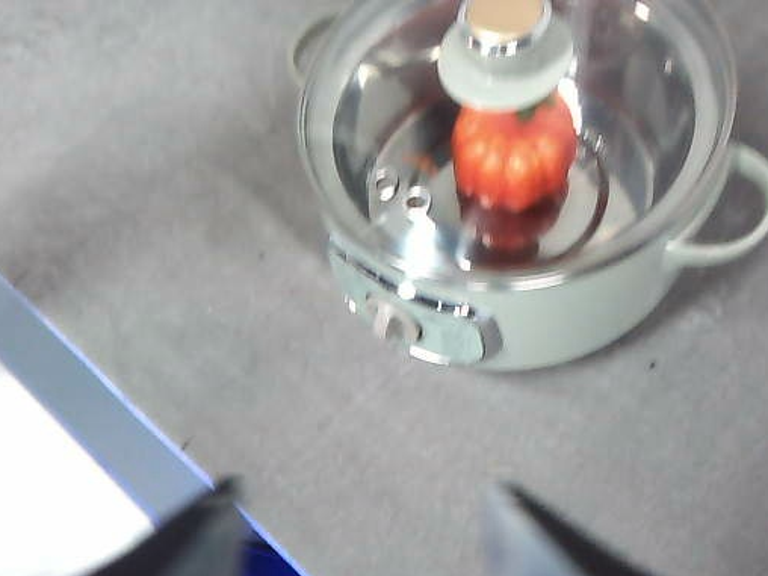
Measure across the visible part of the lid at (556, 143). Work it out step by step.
Physical span ≈ 23.2 cm
Edge pixels: (301, 143), (726, 143)
Apparent span = 726 - 301 = 425 px
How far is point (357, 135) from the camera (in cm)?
45.9
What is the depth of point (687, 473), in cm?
42.6
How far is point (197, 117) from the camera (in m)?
0.606
